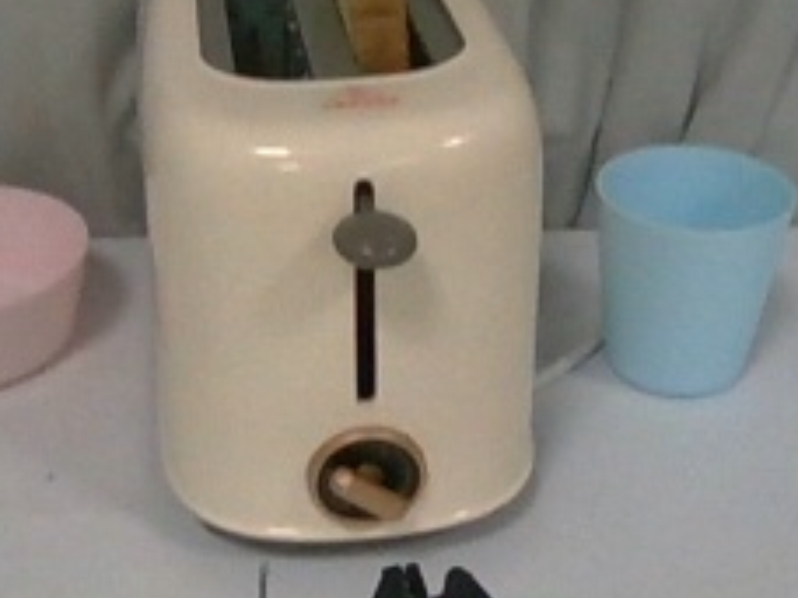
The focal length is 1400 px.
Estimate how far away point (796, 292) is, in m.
0.640
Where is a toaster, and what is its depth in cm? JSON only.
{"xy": [344, 215], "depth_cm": 42.0}
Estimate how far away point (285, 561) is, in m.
0.488
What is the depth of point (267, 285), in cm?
43.3
